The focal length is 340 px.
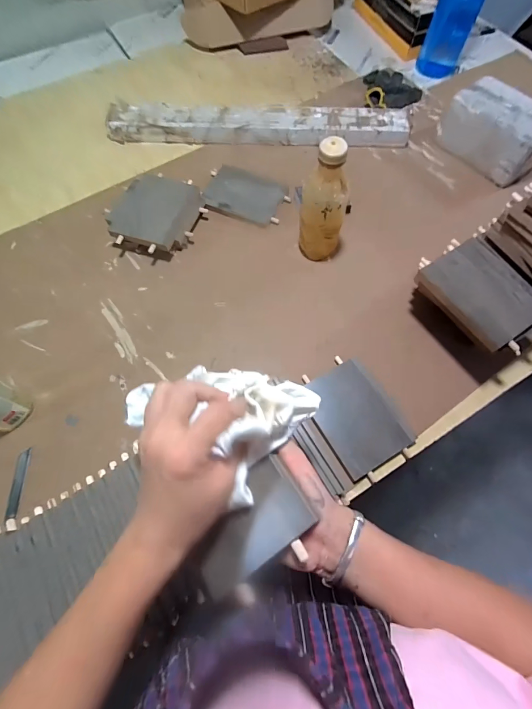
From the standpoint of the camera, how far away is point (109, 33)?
980 mm

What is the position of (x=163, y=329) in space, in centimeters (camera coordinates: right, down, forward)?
(-17.8, -4.4, 58.4)

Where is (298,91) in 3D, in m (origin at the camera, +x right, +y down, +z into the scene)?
(0.084, -0.676, 0.865)

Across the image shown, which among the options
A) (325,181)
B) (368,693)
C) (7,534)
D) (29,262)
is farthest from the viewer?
(29,262)

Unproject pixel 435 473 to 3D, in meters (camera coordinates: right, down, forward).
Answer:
(0.717, 0.505, 1.428)

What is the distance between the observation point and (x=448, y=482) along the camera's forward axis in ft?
4.773

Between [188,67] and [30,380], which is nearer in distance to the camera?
[30,380]

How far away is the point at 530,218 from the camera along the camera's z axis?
516mm

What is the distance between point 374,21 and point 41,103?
3.230ft

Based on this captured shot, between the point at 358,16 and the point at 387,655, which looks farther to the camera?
the point at 358,16

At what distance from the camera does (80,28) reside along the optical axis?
98.5 cm

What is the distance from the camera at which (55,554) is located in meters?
0.348

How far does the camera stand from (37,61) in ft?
2.956

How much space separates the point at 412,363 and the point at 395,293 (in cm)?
13.7

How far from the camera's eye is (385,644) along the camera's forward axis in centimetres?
20.8

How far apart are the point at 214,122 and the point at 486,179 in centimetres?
60.7

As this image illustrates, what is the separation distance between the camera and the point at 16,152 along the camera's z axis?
755mm

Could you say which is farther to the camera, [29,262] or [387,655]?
[29,262]

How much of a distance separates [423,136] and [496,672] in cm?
93.4

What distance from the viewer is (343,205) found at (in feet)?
1.716

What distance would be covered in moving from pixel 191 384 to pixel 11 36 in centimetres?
125.8

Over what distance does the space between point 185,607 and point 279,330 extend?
0.413m

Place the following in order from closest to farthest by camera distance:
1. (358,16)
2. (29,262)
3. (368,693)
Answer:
(368,693), (29,262), (358,16)
